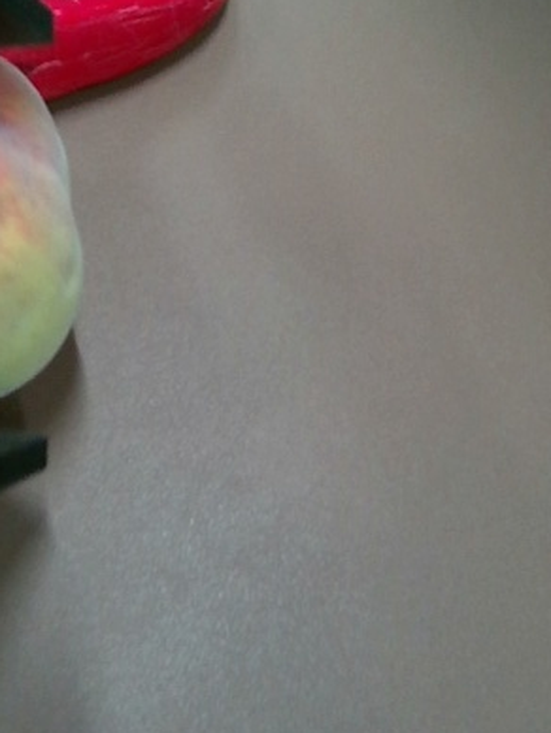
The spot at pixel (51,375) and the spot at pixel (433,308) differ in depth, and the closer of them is the spot at pixel (51,375).
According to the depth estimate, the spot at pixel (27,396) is 183 mm from the camera.
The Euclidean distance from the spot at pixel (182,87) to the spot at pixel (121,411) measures 122 mm.
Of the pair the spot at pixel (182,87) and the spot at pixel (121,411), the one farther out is the spot at pixel (182,87).
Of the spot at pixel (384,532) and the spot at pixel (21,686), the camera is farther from the spot at pixel (384,532).
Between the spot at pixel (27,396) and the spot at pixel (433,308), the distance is 116 mm.
